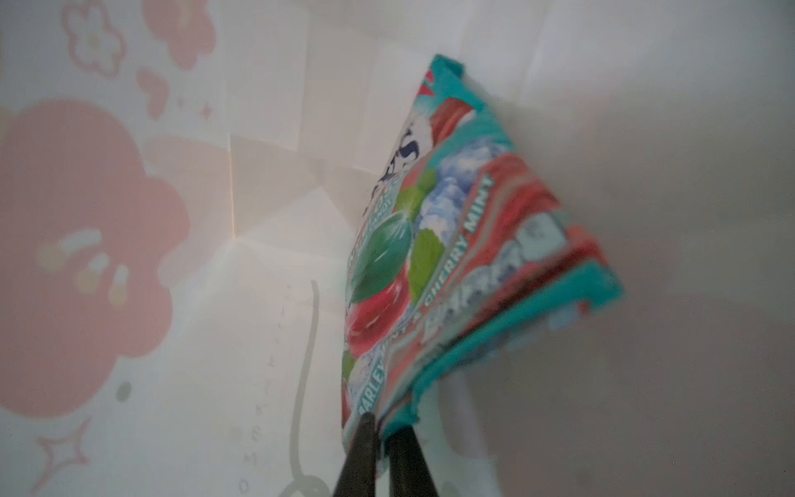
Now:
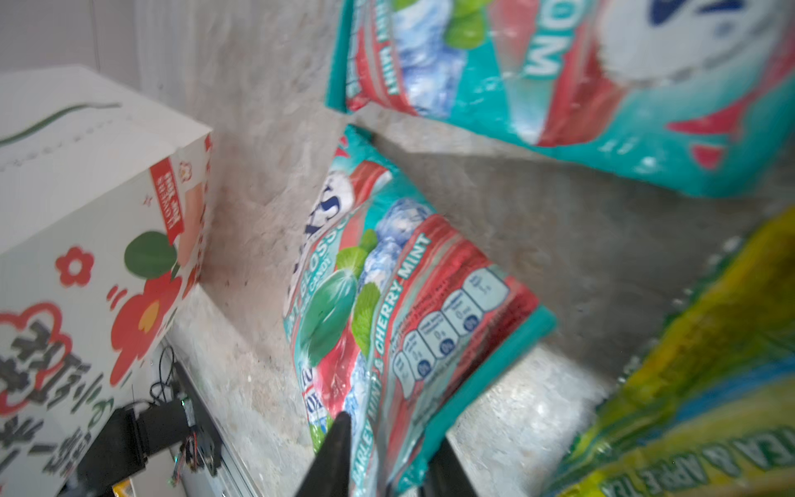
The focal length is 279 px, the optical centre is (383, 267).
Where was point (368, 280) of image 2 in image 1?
moved
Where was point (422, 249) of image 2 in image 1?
moved
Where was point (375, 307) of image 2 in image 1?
moved
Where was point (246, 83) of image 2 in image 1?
out of view
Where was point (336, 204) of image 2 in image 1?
moved
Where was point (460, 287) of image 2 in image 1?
moved
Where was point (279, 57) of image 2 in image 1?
out of view
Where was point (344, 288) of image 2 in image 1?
moved
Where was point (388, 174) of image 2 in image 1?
moved
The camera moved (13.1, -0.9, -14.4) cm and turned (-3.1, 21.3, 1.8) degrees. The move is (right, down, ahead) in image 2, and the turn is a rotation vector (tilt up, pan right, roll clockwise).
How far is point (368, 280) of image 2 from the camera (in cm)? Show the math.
In image 1: it moved, so can't triangulate
Depth ≈ 10.6 cm
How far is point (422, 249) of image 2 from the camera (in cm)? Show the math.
In image 1: it moved, so can't triangulate
Depth ≈ 9.1 cm
